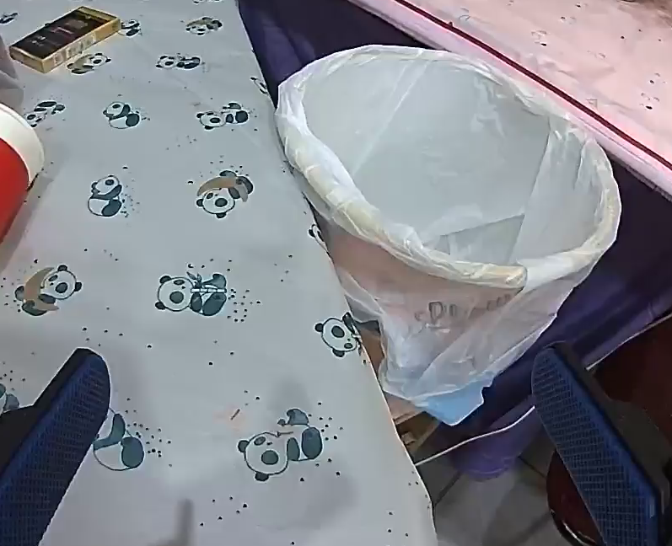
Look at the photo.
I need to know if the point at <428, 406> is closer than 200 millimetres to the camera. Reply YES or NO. NO
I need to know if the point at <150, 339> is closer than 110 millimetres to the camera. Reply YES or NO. NO
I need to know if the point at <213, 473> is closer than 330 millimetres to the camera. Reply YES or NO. YES
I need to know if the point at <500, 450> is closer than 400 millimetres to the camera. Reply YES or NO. NO
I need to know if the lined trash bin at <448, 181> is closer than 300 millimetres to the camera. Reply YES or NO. NO
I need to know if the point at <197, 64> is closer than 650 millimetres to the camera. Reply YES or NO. YES
